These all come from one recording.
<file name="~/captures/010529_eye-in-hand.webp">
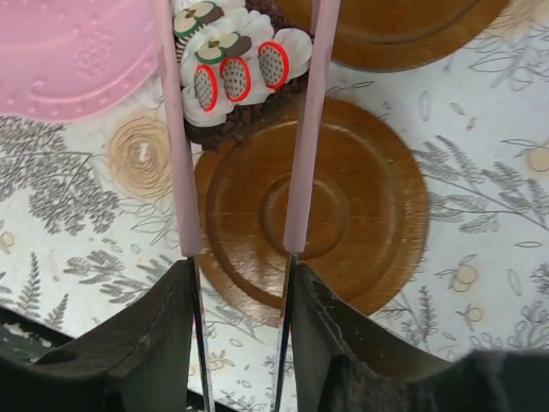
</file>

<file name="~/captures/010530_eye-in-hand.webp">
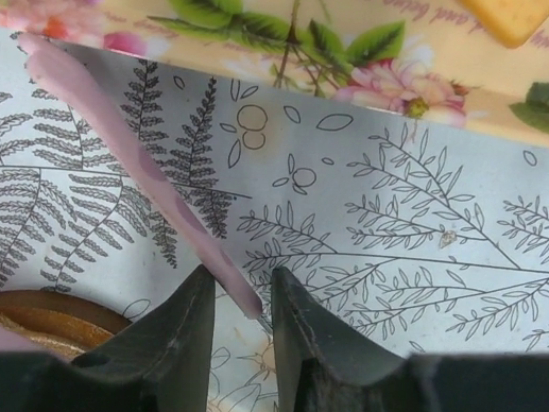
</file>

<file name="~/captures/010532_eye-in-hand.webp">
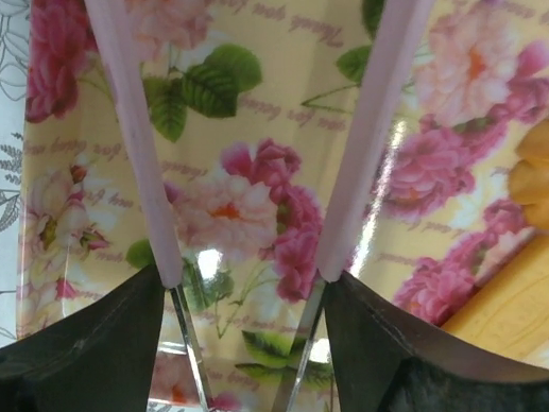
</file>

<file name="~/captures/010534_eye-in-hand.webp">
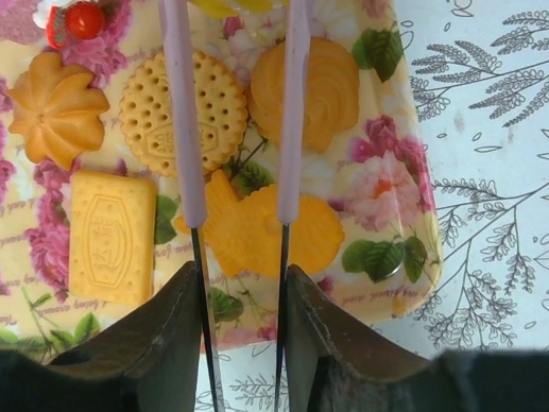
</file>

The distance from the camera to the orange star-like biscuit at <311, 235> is 170 mm.
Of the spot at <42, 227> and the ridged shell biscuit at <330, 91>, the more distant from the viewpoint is the spot at <42, 227>.
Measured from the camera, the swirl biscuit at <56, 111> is 171 mm away.
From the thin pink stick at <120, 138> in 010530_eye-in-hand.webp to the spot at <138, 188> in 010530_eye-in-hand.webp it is 23 mm.
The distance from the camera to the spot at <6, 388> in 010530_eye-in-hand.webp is 31 mm.
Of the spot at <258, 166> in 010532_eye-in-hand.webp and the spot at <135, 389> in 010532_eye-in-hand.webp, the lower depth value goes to the spot at <135, 389> in 010532_eye-in-hand.webp.
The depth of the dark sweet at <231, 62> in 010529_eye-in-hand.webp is 125 mm.
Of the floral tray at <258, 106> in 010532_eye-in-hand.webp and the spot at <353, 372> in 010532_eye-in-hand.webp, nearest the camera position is the spot at <353, 372> in 010532_eye-in-hand.webp.
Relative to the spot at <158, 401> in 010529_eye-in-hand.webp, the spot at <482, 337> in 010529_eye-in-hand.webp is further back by 139 mm.
